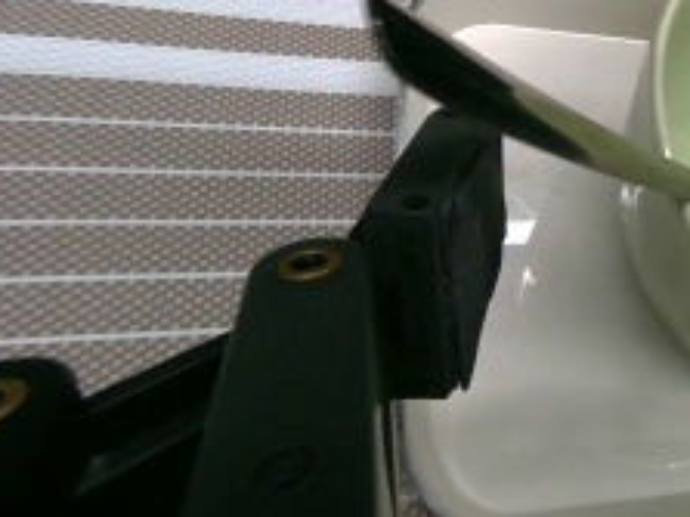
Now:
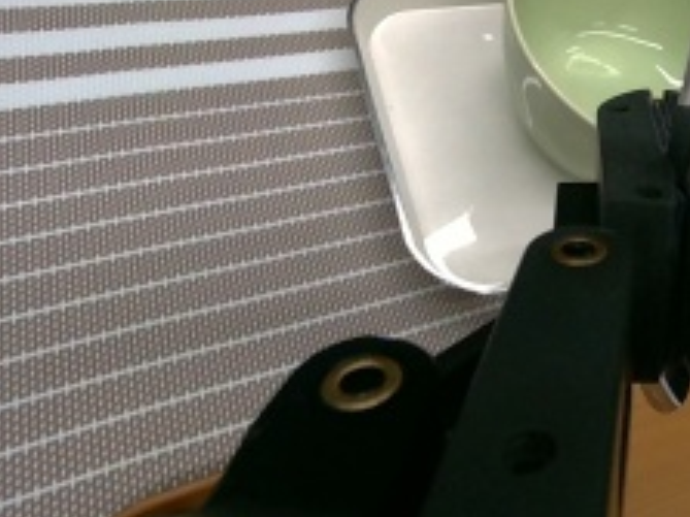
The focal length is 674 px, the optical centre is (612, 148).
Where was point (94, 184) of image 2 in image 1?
out of view
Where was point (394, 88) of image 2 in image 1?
hidden
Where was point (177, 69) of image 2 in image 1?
[142, 50]
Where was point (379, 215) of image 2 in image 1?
hidden
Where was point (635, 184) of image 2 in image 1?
on the gripper
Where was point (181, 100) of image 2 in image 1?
[129, 99]
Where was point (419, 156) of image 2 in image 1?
hidden
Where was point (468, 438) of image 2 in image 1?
on the gripper
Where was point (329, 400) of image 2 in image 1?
on the gripper
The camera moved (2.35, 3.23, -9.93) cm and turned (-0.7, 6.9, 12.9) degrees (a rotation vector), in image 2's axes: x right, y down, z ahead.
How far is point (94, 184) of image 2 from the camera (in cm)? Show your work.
Match in image 1: out of view, so can't triangulate
Depth by eye ≈ 22.0 cm
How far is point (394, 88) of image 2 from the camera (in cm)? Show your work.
Match in image 1: hidden, so can't triangulate
Depth by eye ≈ 27.6 cm
